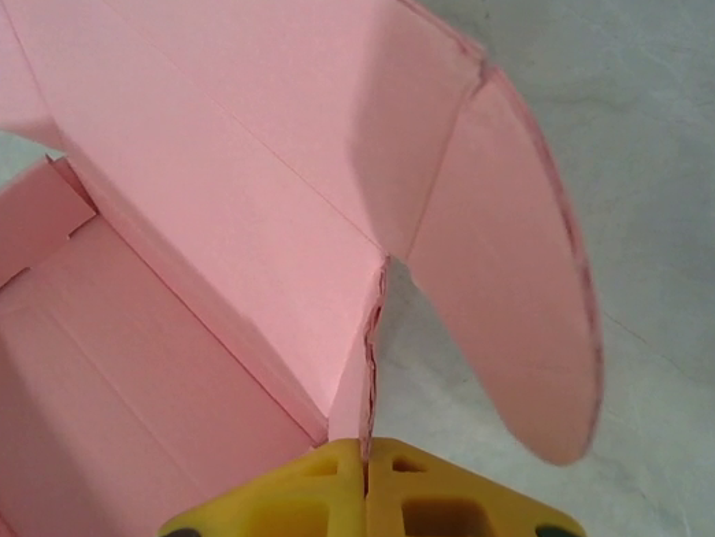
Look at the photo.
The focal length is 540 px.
Question: Please report the distance between the lens and pixel (x=671, y=229).
Answer: around 176 millimeters

Question: Please report the distance between the lens and pixel (x=388, y=173).
Answer: around 70 millimeters

Question: Please report the distance between the lens and pixel (x=23, y=203).
Answer: around 210 millimeters

Question: Please report the distance between the lens and pixel (x=506, y=269).
Answer: around 62 millimeters

